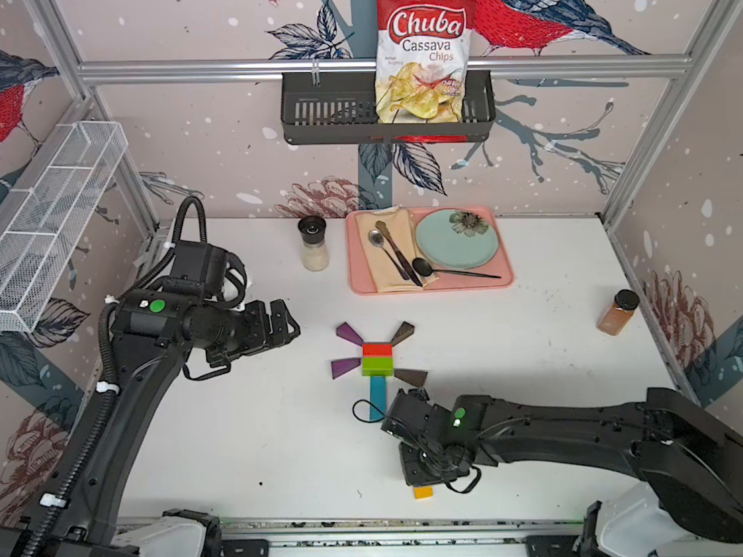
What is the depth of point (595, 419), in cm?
50.3
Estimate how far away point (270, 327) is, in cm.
66.9
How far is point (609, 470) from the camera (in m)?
0.480
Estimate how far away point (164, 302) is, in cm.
50.8
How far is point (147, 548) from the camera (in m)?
0.511
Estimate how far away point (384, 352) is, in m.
0.971
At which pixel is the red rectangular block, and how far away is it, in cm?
(368, 350), 96.6 cm
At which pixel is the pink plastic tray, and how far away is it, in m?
(406, 250), 1.153 m
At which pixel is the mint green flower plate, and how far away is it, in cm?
(444, 239), 117.4 cm
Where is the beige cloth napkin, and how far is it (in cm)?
(386, 276), 110.6 cm
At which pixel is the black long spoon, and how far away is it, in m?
(421, 266), 1.108 m
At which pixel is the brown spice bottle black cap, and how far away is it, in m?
(613, 321), 0.976 m
